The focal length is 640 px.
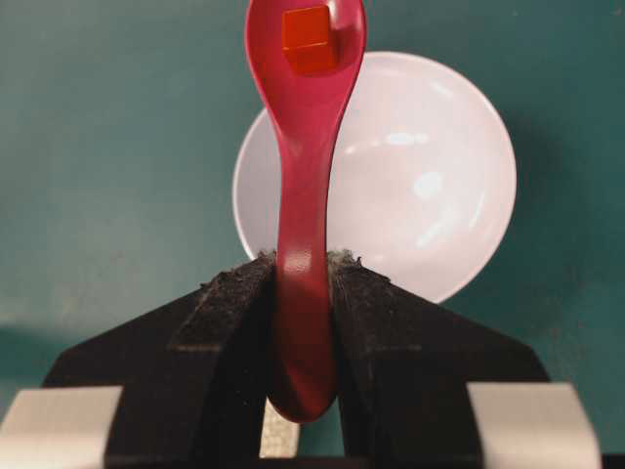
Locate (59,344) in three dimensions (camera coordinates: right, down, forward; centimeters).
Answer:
(-17.3, 7.0, 44.1)

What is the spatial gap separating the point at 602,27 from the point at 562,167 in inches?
4.05

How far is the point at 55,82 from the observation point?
515 mm

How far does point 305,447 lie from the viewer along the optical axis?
37.9cm

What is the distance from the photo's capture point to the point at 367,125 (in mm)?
411

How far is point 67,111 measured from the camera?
502 millimetres

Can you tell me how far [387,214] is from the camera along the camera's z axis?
40.5 centimetres

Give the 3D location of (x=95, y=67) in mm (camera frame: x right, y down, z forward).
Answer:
(-171, -141, 509)

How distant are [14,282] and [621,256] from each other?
41.1cm

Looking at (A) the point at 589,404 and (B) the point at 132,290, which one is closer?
(A) the point at 589,404

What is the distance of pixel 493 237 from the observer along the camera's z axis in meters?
0.33

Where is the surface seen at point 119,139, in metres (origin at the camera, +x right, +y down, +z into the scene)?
(-0.144, -0.079, 0.483)

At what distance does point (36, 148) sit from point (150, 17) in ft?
0.46

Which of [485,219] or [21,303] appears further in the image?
[21,303]

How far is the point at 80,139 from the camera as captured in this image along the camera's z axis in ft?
1.61

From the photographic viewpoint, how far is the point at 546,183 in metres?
0.39

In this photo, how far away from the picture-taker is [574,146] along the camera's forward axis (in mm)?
397

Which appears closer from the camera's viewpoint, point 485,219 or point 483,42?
point 485,219

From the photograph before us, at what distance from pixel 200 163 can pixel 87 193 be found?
9.1 cm

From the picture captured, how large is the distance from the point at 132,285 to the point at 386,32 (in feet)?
0.83

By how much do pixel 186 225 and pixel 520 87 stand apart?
24.4 centimetres
